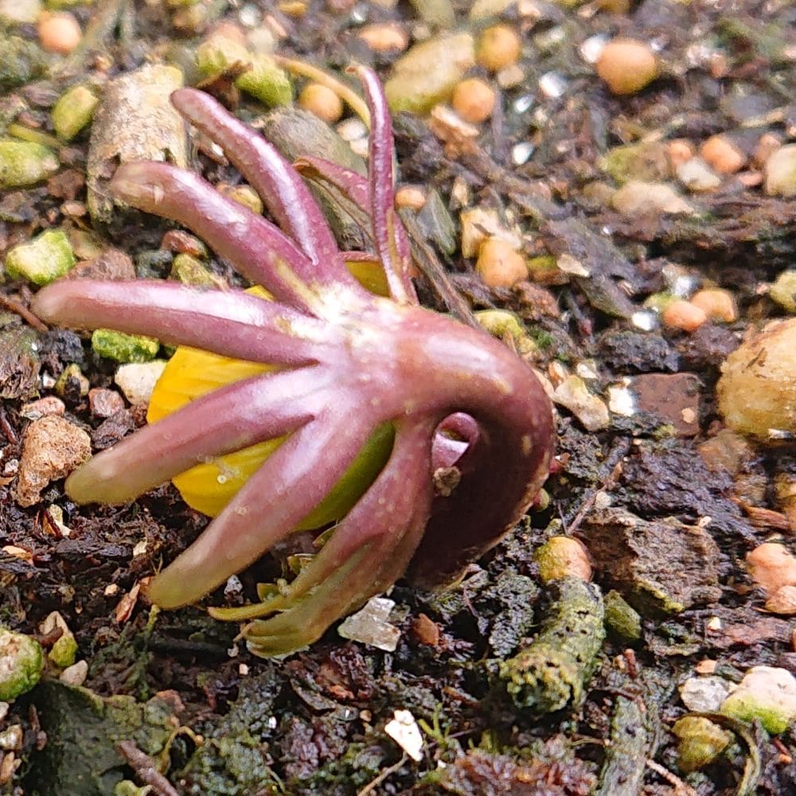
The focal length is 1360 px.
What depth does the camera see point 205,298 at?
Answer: 6.2 centimetres
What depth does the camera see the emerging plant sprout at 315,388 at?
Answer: 6.2 centimetres
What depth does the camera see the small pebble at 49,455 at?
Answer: 7.9 centimetres
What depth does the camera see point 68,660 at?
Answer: 7.4 centimetres
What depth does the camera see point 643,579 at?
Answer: 7.6 centimetres
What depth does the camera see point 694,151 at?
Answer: 9.9 centimetres
